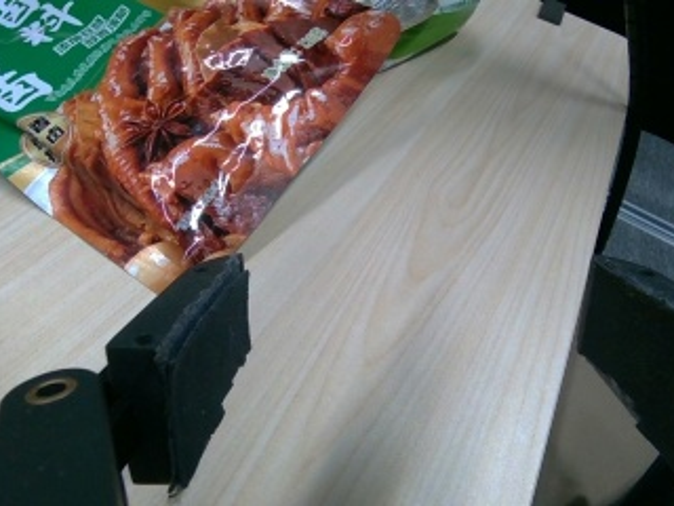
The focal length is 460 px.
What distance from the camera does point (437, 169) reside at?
0.24m

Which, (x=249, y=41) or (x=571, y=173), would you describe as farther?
(x=571, y=173)

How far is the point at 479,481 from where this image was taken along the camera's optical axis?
0.14 metres

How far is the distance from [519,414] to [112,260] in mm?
160

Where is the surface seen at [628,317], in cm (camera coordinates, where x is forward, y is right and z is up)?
(7.8, 5.2, -1.2)

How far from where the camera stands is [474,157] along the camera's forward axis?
0.809ft

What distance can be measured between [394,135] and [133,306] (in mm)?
155

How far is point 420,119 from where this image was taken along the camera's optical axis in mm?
260

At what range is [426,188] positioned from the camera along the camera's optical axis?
0.740 feet

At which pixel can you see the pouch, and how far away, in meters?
(159, 127), 0.194 meters

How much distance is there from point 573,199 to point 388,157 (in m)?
0.10

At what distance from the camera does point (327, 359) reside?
0.16m

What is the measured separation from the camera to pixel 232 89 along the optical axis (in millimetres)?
200

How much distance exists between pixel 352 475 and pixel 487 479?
0.147 feet

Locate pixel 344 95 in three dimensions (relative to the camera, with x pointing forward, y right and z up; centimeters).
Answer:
(20.6, 0.4, 7.0)

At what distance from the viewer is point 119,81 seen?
206mm

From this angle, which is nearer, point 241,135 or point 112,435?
point 112,435
